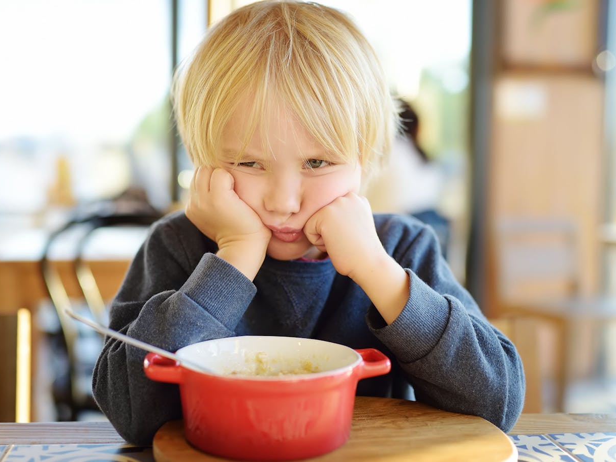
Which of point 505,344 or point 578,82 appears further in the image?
point 578,82

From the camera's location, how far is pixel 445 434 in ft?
1.87

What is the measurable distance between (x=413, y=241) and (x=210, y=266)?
13.4 inches

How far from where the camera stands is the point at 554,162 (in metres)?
3.52

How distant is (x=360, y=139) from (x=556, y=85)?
3090 millimetres

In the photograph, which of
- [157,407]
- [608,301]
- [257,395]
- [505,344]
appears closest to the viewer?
[257,395]

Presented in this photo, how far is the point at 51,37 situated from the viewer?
3.94 metres

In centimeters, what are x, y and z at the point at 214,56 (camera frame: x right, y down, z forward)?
(-11, -21, 75)

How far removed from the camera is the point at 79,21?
13.0ft

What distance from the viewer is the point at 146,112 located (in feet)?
13.1

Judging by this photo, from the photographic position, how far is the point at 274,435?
48 centimetres

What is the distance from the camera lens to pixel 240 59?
28.6 inches

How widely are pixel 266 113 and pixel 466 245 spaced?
3.13 metres

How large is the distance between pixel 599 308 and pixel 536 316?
0.88ft

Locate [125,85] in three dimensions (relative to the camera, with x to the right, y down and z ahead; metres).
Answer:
(-1.15, -0.91, 3.96)

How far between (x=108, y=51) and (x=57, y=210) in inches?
42.1

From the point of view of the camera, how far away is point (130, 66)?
12.9 feet

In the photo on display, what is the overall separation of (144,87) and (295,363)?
366cm

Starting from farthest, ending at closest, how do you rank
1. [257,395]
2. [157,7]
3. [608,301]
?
1. [157,7]
2. [608,301]
3. [257,395]

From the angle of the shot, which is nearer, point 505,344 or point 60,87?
point 505,344

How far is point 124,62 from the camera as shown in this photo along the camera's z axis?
12.9 ft

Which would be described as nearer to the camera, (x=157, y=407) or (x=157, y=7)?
(x=157, y=407)

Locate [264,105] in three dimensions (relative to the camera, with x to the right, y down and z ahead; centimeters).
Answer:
(-5, -14, 69)
